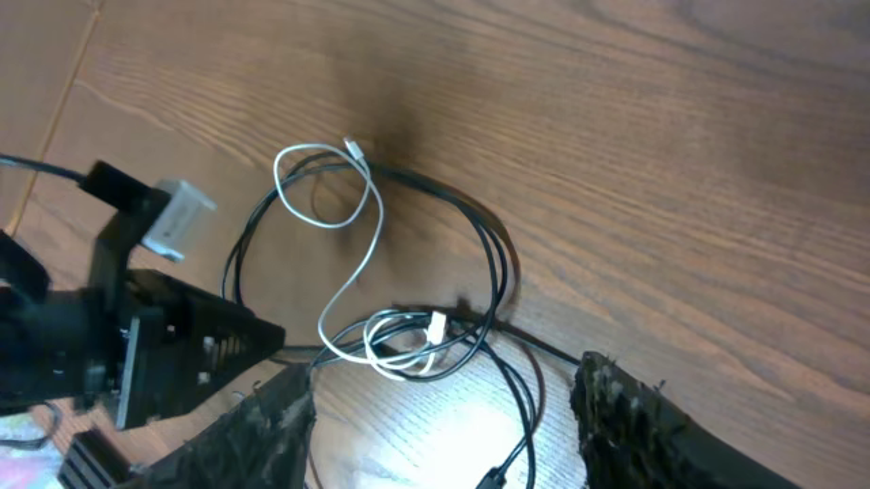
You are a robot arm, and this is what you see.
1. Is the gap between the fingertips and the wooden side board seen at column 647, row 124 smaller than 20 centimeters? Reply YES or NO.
NO
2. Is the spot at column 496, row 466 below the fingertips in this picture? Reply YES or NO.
YES
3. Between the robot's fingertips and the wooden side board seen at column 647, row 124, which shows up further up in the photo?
the wooden side board seen at column 647, row 124
